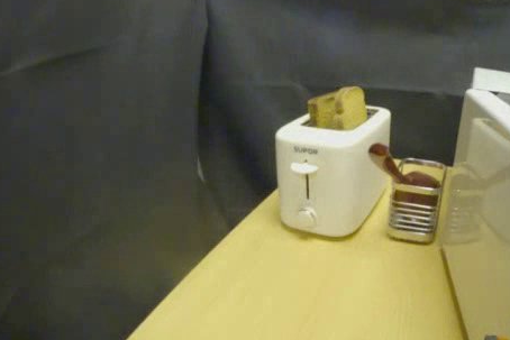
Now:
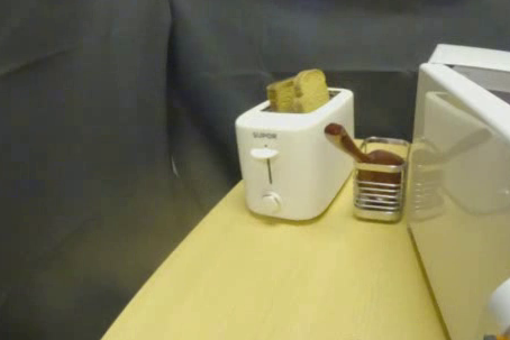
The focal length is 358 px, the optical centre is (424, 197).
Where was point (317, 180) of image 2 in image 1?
[354, 197]
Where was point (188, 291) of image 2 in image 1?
[216, 301]
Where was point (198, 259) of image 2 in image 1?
[227, 270]
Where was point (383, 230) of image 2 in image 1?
[416, 251]
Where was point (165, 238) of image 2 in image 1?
[187, 243]
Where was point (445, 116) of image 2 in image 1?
[490, 143]
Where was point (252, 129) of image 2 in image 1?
[293, 143]
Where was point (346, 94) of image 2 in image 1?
[384, 113]
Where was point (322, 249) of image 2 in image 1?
[355, 267]
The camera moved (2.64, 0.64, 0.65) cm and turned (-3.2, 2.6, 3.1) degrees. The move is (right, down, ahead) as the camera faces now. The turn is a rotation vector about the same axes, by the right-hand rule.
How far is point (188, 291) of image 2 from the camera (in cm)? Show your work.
Same point in image 1: (216, 301)
Lens distortion: too large to triangulate
Depth by eye ≈ 34.7 cm
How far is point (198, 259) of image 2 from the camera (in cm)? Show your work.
Same point in image 1: (227, 270)
Lens distortion: too large to triangulate
Depth by eye ≈ 40.1 cm
